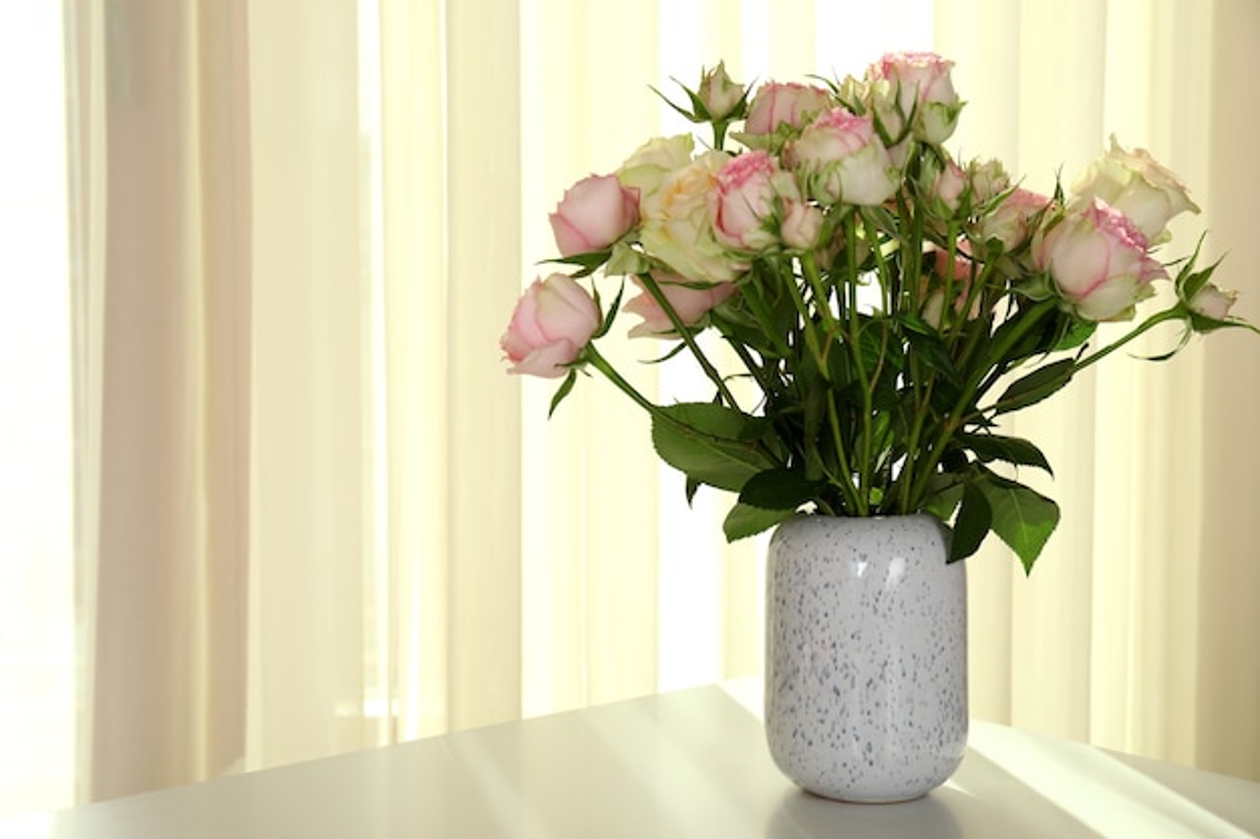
**Question:** Confirm or deny: the pink rose at pixel column 1097, row 262 is wider than 0.3 feet.
**Answer:** No.

**Question:** How long is the speckled glaze vase at pixel column 866, row 656, as best you can tell? Reply in plain English.
**Answer:** It's 0.5 feet long.

**Question:** Give your best guess for how wide the speckled glaze vase at pixel column 866, row 656 is. Reply in plain English.
**Answer:** About 0.4 feet, judging by the image.

